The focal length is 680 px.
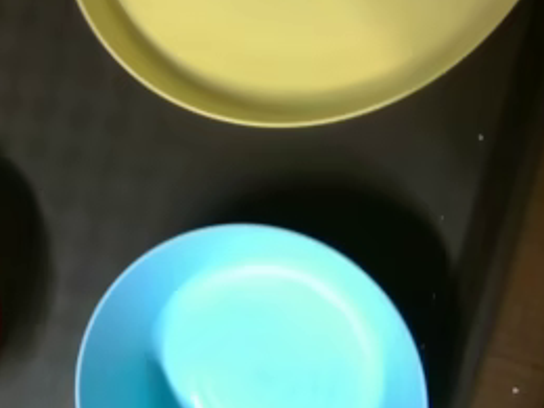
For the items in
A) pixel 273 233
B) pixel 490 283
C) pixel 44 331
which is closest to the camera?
pixel 273 233

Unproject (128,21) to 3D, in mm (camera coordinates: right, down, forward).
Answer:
(-60, -75, 282)

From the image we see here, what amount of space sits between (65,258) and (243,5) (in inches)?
5.04

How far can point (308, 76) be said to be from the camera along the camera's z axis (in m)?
0.272

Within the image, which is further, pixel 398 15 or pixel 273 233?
pixel 398 15

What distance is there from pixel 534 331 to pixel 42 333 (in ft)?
0.645

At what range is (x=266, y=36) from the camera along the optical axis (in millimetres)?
276

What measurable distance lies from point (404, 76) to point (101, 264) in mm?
141

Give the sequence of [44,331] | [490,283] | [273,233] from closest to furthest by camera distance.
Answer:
[273,233] → [490,283] → [44,331]

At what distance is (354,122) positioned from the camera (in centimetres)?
27.1

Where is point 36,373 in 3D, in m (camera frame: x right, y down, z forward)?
(-0.104, 0.075, 0.284)

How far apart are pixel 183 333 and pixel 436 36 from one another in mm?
146

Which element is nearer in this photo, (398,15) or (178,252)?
(178,252)

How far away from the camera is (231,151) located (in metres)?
0.277

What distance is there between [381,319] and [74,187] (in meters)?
0.140

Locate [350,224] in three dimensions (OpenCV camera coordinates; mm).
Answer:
(29, 8, 269)

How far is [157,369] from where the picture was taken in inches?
10.30

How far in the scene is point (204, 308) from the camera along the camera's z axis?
0.859 ft

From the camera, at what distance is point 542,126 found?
0.262 metres

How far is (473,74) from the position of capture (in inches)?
10.48

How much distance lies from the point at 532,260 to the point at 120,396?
15.9 cm

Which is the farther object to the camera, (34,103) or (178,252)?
(34,103)

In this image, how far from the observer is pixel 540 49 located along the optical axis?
0.264 metres
